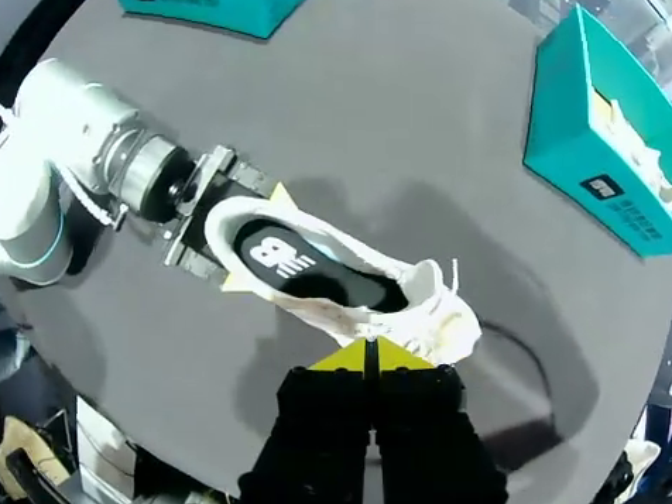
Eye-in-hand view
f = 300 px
Input: What depth would a depth sensor at the camera report for the point at x=292, y=243, in inches? Roughly is fine. Spell it out.
Output: Eleven inches
Input: How far is the point at x=593, y=74 to the point at x=486, y=180, in inches? Roughly is fine. Spell it out.
Output: Fifteen inches
Input: Is distance camera to the point at x=232, y=61 smaller than 10 inches?
Output: Nope
Input: Check if the point at x=593, y=74 is closer to camera than the black insole at x=292, y=260.
Output: Nope
Input: Tell me how far into the scene the point at x=253, y=349 sits, measured from the camera. Use inches. Roughly is fine. Spell it out.
Output: Thirteen inches
Input: Say the depth of the point at x=387, y=124. Use inches. Roughly is fine. Spell it out.
Output: Fourteen inches
Input: What distance is the point at x=486, y=180 from the camera at, in inches? Roughly is fine. Spell it out.
Output: Fourteen inches
Input: Give me the range from the camera to the point at x=366, y=19. Use inches. Roughly is fine. Spell it out.
Output: Fourteen inches
